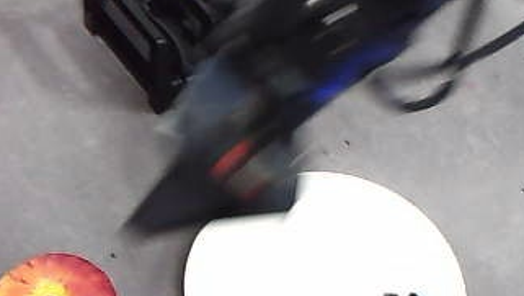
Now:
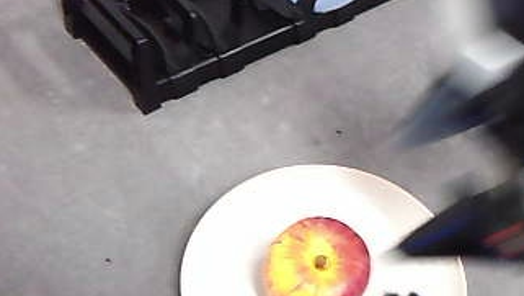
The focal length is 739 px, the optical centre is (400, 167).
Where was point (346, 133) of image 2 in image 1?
[355, 144]
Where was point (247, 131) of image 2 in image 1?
hidden
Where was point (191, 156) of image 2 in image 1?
hidden
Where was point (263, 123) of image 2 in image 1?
hidden
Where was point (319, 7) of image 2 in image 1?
hidden
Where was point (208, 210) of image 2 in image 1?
hidden
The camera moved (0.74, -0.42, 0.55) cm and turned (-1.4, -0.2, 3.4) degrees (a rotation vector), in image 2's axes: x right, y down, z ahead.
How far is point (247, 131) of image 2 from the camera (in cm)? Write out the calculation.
Same point in image 1: hidden, so can't triangulate
Depth ≈ 61.6 cm
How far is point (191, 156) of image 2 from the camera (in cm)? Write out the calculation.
Same point in image 1: hidden, so can't triangulate
Depth ≈ 58.8 cm
